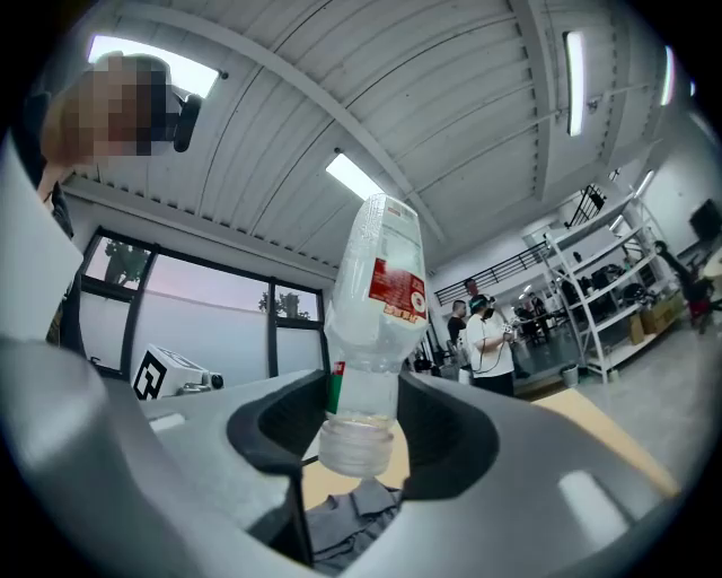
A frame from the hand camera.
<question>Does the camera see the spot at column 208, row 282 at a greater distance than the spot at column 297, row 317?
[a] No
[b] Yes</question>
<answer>[a]</answer>
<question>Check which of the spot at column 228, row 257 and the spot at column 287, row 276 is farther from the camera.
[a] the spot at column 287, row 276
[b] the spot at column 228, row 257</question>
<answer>[a]</answer>
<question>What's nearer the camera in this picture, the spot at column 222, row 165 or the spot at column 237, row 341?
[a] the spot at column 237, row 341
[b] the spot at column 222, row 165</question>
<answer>[b]</answer>
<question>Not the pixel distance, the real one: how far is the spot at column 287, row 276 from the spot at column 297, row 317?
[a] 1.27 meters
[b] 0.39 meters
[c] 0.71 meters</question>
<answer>[c]</answer>
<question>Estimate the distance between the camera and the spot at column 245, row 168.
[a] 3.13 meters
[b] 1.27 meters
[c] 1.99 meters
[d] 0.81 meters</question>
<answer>[b]</answer>
